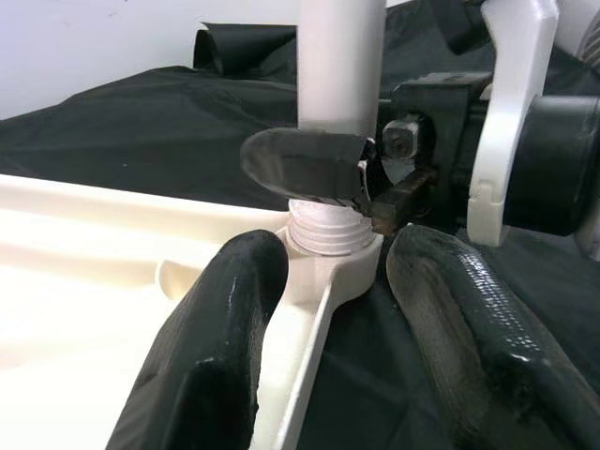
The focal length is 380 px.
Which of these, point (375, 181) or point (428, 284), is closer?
point (428, 284)

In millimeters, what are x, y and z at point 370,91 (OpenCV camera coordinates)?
(25, -49, 140)

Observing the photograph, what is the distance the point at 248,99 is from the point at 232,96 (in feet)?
0.083

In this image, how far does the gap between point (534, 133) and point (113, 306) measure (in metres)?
0.207

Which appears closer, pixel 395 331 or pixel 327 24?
pixel 327 24

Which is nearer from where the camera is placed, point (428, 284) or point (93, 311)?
point (428, 284)

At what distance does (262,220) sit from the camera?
0.219m

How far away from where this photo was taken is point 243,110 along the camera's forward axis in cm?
44.7

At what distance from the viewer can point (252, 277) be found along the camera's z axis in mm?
74

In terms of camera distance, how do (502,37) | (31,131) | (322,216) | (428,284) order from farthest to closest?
(31,131), (322,216), (502,37), (428,284)

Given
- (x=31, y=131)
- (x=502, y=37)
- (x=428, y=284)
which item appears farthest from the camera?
(x=31, y=131)

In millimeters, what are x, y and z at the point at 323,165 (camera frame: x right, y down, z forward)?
(7, -19, 125)

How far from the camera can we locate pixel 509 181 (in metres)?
0.119

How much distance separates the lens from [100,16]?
50.0 centimetres

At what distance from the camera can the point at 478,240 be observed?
0.130m

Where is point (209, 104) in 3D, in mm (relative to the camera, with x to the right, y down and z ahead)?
(-112, -144, 453)

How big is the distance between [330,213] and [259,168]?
43mm

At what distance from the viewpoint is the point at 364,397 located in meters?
0.171

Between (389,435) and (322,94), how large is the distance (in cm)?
14.0

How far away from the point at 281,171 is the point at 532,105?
84 millimetres

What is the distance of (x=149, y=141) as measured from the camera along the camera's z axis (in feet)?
1.268

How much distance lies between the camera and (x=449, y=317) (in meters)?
0.066
